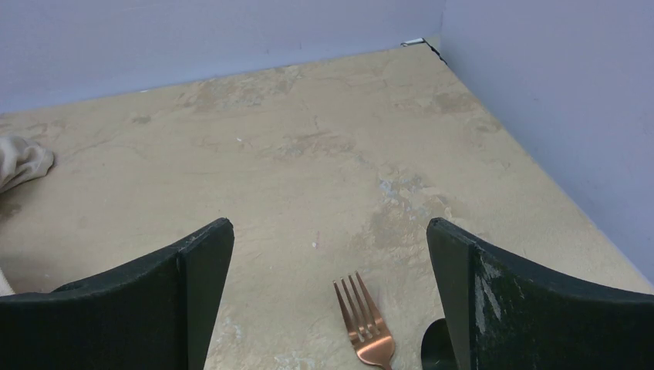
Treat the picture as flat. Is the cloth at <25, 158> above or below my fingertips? Above.
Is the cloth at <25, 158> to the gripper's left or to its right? Left.
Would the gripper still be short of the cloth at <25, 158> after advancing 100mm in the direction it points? Yep.
